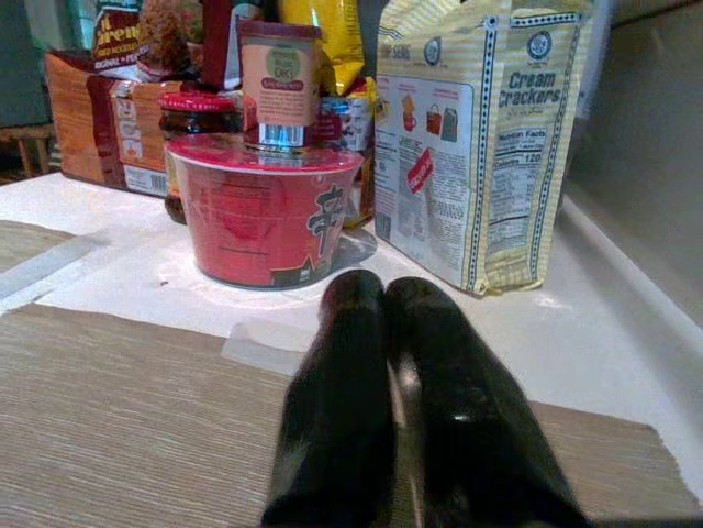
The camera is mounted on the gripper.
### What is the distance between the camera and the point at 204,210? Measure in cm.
Approx. 28.0 centimetres

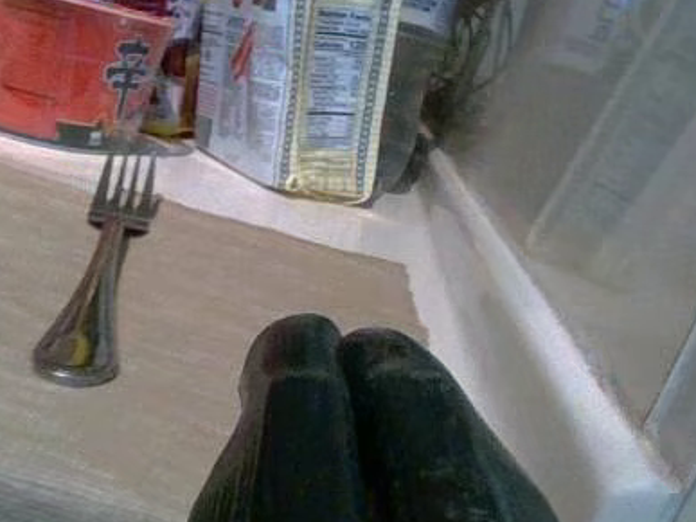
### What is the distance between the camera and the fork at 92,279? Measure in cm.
Approx. 22.9 centimetres

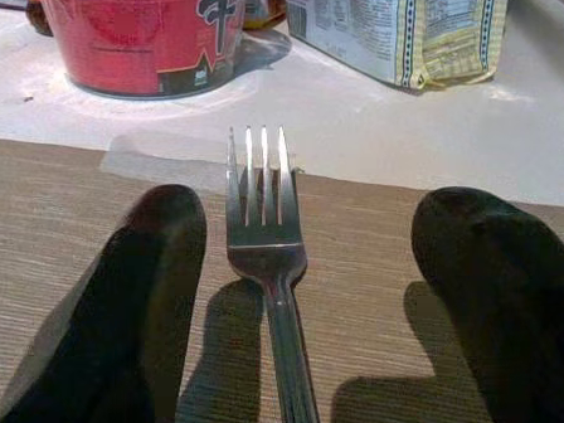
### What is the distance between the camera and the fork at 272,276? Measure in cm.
Approx. 15.2 centimetres

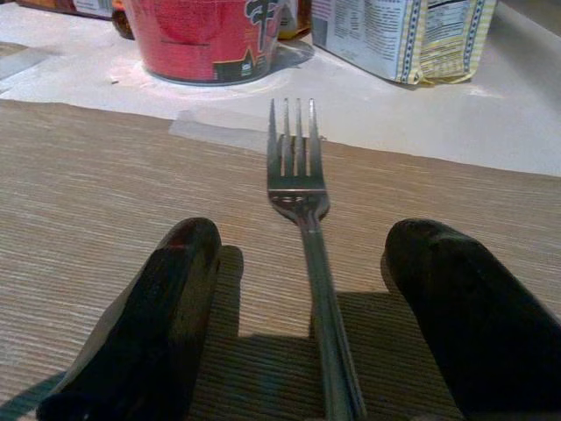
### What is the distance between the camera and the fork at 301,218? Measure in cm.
Approx. 13.6 centimetres

